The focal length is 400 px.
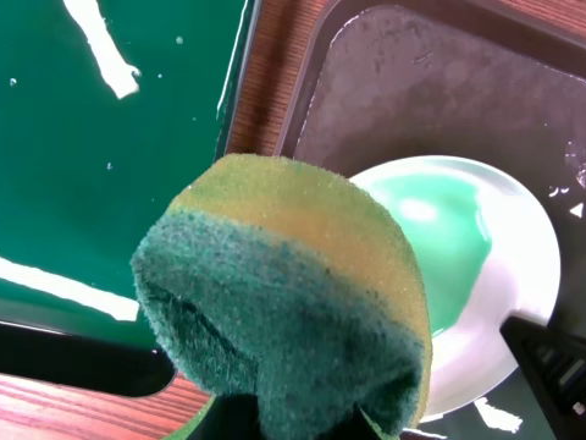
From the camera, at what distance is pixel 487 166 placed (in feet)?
0.754

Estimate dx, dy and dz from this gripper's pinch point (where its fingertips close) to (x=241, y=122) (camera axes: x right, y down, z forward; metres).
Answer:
(-0.028, -0.090, 0.135)

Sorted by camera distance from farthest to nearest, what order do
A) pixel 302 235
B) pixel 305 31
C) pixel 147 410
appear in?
1. pixel 147 410
2. pixel 305 31
3. pixel 302 235

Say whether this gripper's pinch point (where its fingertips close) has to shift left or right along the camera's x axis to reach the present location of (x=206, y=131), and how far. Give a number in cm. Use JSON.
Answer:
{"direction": "left", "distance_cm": 4.7}

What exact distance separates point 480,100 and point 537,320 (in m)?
0.149

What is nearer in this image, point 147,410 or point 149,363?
point 149,363

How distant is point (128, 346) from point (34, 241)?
0.089 meters

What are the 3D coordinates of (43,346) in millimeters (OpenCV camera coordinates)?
(-158, 80, 247)

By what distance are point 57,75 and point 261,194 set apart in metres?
0.207

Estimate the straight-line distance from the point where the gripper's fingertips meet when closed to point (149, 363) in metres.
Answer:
0.193

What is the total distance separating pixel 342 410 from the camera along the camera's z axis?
0.206 feet

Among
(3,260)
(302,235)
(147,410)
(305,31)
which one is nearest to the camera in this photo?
(302,235)

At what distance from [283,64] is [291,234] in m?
0.185

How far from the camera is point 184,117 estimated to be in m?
0.225

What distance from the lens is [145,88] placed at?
8.61 inches

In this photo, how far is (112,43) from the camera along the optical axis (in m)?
0.211

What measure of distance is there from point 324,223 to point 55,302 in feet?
0.818

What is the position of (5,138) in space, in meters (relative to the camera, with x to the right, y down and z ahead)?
(-0.163, -0.046, 0.221)

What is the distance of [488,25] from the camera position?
21.7 centimetres

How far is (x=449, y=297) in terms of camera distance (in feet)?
0.885

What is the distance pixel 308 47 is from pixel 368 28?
38 millimetres

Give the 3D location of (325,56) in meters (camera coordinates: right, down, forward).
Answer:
(0.018, -0.091, 0.222)

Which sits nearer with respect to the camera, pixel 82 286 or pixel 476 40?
pixel 476 40

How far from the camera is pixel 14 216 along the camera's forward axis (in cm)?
23.4

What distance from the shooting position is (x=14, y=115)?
0.218 meters

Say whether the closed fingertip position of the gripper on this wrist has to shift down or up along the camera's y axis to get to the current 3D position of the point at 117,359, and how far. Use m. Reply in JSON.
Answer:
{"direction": "down", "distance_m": 0.057}
